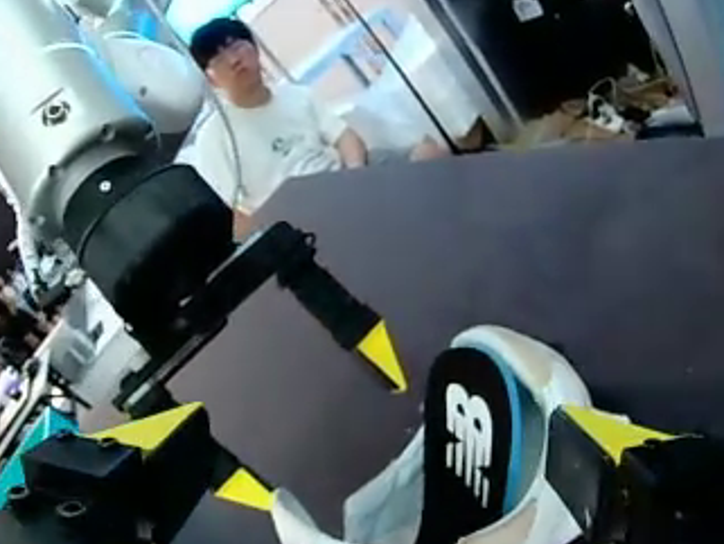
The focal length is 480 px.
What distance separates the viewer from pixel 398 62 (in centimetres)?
205.6

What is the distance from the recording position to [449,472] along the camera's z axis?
0.741 ft

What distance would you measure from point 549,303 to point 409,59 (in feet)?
6.24

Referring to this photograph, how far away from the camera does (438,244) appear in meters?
0.52

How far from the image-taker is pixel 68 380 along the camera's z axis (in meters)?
2.16

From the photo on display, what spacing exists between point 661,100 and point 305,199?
157.5 centimetres

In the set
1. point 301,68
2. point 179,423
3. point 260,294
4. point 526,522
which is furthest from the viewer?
point 301,68

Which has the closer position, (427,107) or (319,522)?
(319,522)

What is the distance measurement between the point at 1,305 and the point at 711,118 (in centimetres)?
660.6

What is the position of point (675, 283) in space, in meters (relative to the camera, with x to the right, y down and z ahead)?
(0.225, 0.013, 0.291)

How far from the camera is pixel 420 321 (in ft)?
1.49

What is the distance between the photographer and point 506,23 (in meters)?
1.81

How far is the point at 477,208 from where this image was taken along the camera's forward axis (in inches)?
20.54

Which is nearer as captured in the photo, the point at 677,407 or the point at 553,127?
the point at 677,407

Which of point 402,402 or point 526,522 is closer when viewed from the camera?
point 526,522

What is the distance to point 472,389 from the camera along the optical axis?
0.717 feet

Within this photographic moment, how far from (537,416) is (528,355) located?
0.03 metres

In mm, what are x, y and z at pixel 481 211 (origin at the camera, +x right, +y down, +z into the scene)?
(132, -67, 514)

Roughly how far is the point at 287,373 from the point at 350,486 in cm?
19.8

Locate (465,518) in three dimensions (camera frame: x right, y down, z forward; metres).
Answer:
(0.050, 0.124, 0.212)

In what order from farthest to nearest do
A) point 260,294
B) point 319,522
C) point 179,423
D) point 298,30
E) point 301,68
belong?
point 298,30, point 301,68, point 260,294, point 319,522, point 179,423

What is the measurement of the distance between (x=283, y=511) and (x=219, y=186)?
52.58 inches

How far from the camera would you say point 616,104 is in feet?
5.66
